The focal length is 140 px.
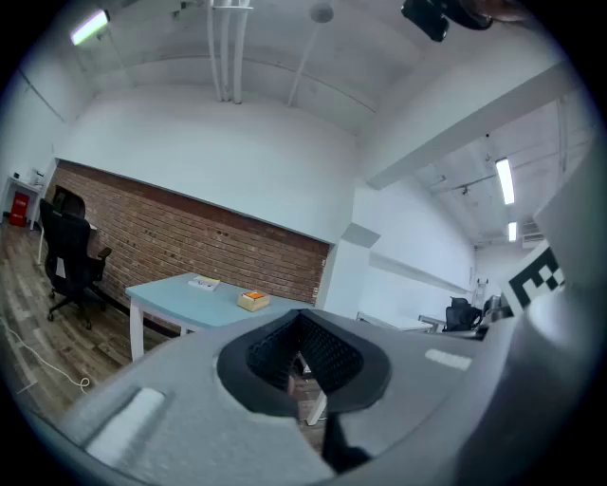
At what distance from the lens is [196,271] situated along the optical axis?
115.5cm

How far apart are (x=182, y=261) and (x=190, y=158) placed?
39.97 inches

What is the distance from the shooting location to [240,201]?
4.026ft

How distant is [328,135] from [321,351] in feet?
7.211

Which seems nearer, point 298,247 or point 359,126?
point 298,247

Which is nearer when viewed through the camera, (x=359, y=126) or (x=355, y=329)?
(x=355, y=329)

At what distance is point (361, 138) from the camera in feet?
5.686

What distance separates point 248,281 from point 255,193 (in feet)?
2.760

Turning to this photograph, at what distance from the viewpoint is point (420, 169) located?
202.1 centimetres

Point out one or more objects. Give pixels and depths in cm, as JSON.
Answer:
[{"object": "holder", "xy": [253, 300], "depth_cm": 79.5}]

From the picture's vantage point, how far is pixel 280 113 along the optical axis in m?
1.476

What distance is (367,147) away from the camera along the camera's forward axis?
61.20 inches

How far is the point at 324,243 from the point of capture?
5.213 feet

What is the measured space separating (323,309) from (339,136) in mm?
2196

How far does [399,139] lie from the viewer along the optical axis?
3.438ft

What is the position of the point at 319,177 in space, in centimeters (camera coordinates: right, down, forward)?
(19.8, -70.9, 151.4)

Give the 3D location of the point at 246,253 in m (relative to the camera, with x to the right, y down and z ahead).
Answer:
(-0.530, 0.128, 1.322)

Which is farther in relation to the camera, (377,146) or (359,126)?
(359,126)
